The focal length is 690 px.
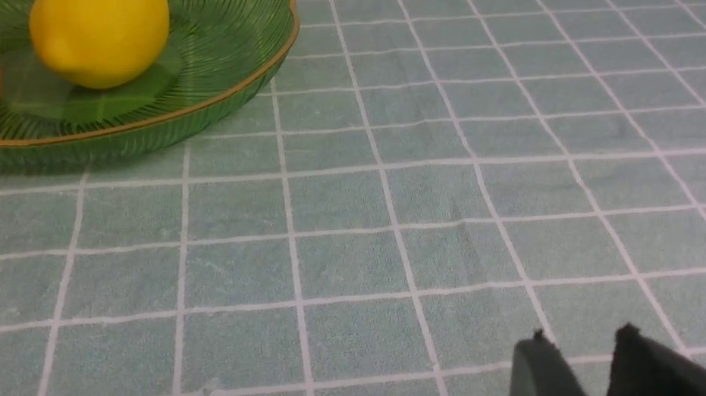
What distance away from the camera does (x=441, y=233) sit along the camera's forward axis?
314 millimetres

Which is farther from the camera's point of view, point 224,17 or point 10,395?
point 224,17

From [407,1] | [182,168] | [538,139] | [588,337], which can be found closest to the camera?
[588,337]

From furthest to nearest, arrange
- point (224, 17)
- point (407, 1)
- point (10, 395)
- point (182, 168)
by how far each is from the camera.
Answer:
1. point (407, 1)
2. point (224, 17)
3. point (182, 168)
4. point (10, 395)

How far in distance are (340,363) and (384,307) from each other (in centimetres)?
3.3

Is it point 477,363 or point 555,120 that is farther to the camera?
point 555,120

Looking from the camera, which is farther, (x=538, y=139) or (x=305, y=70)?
(x=305, y=70)

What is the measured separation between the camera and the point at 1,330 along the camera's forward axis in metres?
0.262

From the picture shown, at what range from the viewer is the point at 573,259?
304 mm

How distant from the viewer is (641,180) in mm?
347

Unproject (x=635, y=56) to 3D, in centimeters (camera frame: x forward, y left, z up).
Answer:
(44.1, -17.4, 8.7)

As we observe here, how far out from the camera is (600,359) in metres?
0.264

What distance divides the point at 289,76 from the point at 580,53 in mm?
182

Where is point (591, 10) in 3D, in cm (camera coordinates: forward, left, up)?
(48.9, -16.3, 12.9)

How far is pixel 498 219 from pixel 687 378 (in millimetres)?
229

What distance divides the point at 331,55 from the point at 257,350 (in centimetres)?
23.1

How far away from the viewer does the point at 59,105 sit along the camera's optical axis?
38.3cm

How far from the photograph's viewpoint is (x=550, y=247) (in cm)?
31.0

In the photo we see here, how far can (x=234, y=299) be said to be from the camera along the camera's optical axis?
10.99 inches

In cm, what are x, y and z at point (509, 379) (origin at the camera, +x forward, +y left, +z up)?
(25.4, -5.7, -6.7)

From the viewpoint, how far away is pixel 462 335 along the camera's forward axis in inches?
10.63

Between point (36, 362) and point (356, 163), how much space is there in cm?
17.6

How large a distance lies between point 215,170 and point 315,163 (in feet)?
0.165
